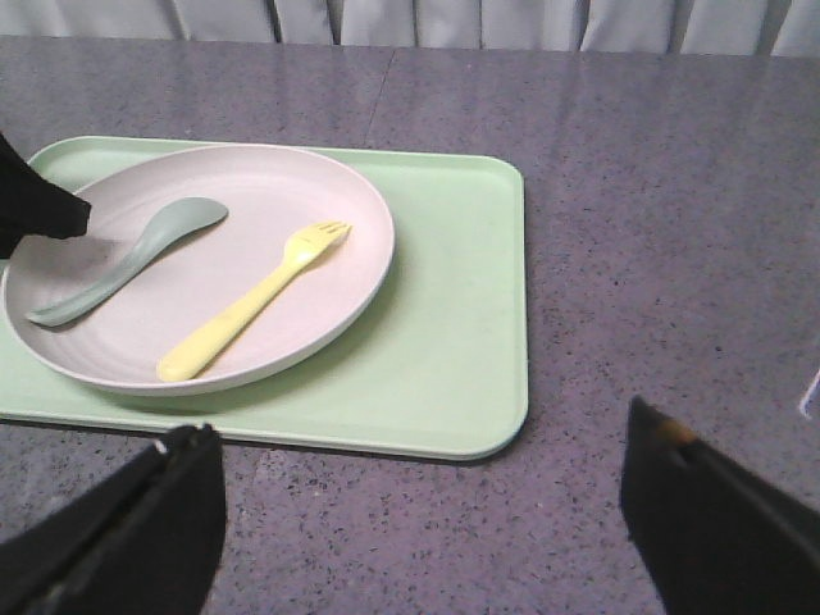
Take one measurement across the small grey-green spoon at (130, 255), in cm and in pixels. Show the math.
Real size: about 13.6 cm
Edges: (34, 322), (211, 200)
Apparent size = sqrt((211 - 34)^2 + (322 - 200)^2) = 215 px
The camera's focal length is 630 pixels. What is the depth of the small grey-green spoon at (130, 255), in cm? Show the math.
Depth = focal length * real size / apparent size = 630 * 13.6 / 215 = 39.9 cm
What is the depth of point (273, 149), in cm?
45.6
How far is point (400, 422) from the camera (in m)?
0.31
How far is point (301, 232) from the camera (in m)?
0.41
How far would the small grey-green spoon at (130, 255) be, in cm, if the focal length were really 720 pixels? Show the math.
Depth = focal length * real size / apparent size = 720 * 13.6 / 215 = 45.5 cm
